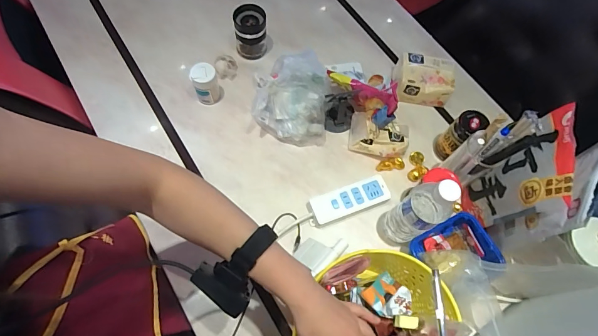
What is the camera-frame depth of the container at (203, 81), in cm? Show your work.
Opposite edges: (200, 62), (210, 105)
Actual size parallel to the image plane ~ 9.3 cm
Size in pixels = sqrt((210 - 200)**2 + (105 - 62)**2) = 44 px
Focal length ~ 360 px
Distance from the camera = focal length * actual size / size in pixels = 360 * 9.3 / 44 = 76.1 cm
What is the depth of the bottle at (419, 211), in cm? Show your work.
Opposite edges: (378, 234), (459, 185)
Actual size parallel to the image plane ~ 15.7 cm
Size in pixels = sqrt((459 - 378)**2 + (234 - 185)**2) = 95 px
Distance from the camera = focal length * actual size / size in pixels = 360 * 15.7 / 95 = 59.5 cm
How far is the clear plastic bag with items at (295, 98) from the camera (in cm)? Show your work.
Opposite edges: (300, 52), (299, 146)
Actual size parallel to the image plane ~ 20.0 cm
Size in pixels = sqrt((300 - 299)**2 + (146 - 52)**2) = 94 px
Distance from the camera = focal length * actual size / size in pixels = 360 * 20.0 / 94 = 76.6 cm
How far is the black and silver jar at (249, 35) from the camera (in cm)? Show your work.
Opposite edges: (247, 3), (255, 59)
Actual size parallel to the image plane ~ 12.7 cm
Size in pixels = sqrt((255 - 247)**2 + (59 - 3)**2) = 57 px
Distance from the camera = focal length * actual size / size in pixels = 360 * 12.7 / 57 = 80.2 cm
